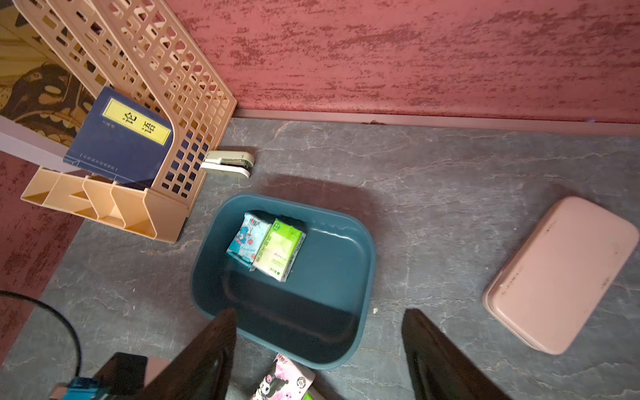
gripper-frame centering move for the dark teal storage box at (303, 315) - Left 1 in, down 8 in
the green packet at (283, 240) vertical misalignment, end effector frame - Down 5 in
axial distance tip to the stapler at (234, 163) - 14 in
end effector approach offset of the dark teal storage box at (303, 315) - 6 in
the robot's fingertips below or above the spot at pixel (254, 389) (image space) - Above
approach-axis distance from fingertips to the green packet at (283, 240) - 8 in
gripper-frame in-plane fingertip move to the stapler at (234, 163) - Left 6 in, down 2 in
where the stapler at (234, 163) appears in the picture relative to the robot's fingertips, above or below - Above
